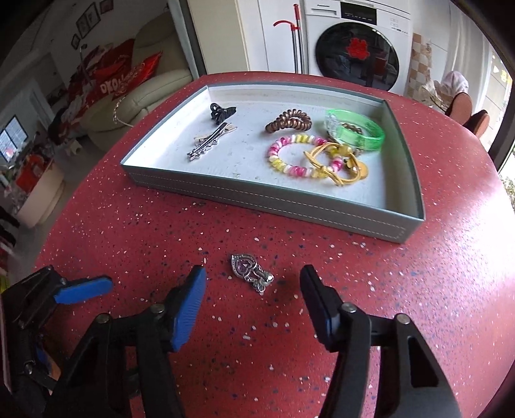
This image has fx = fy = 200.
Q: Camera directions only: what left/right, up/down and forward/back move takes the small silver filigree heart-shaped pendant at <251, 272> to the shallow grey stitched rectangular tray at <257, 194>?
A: right: 0.004 m, up: 0.054 m, forward: 0.011 m
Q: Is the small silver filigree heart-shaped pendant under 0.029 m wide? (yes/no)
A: yes
